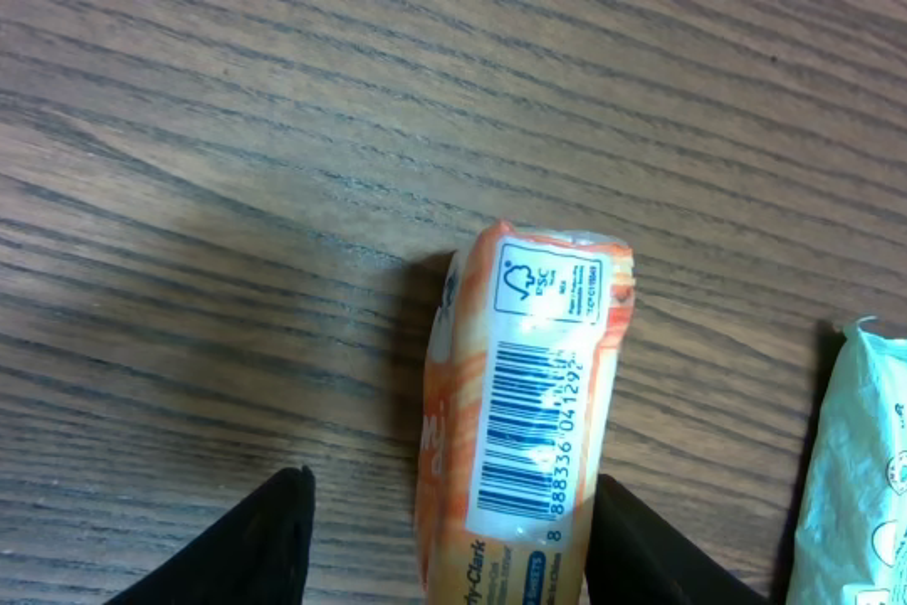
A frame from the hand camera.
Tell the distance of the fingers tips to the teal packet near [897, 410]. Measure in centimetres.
around 14.2 centimeters
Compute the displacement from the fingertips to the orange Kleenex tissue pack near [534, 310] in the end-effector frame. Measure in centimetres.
right by 1.3 centimeters, then up by 3.6 centimeters, then forward by 0.2 centimeters
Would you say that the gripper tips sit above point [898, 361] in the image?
no
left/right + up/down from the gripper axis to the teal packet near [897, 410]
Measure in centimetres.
right by 12.8 centimeters, then down by 2.2 centimeters
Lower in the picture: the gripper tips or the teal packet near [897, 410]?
the gripper tips
